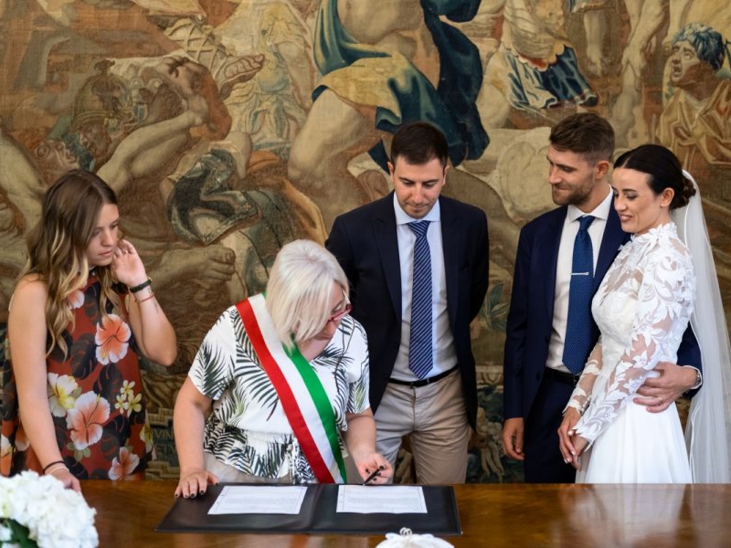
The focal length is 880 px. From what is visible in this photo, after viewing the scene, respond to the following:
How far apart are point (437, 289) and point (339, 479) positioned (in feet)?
4.13

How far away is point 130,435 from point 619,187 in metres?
2.24

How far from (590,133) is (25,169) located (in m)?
3.54

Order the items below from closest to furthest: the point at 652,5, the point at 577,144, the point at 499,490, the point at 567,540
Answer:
the point at 567,540 → the point at 499,490 → the point at 577,144 → the point at 652,5

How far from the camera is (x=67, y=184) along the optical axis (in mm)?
3408

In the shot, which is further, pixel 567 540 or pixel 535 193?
pixel 535 193

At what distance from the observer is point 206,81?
18.2 ft

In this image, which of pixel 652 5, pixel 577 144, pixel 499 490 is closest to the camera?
pixel 499 490

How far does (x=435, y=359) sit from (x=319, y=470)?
1.21 m

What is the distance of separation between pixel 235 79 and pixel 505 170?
5.89 ft

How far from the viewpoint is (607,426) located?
3.49 metres

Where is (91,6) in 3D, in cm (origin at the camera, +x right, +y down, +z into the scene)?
(-171, -167, 553)

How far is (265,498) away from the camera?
2.88 metres

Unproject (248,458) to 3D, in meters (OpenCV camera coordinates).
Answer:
(-0.42, 0.66, 3.16)

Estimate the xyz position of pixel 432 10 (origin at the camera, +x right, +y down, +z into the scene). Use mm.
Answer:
(418, -1642, 5505)

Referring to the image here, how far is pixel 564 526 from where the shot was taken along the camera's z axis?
2.62 m

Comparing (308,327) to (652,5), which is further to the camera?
(652,5)

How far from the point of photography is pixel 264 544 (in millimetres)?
2497

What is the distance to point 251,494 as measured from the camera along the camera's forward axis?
9.58 ft

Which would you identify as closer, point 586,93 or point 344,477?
point 344,477

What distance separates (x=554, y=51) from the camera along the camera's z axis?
18.0ft

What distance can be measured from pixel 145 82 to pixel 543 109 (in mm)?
2494

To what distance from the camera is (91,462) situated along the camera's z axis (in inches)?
138
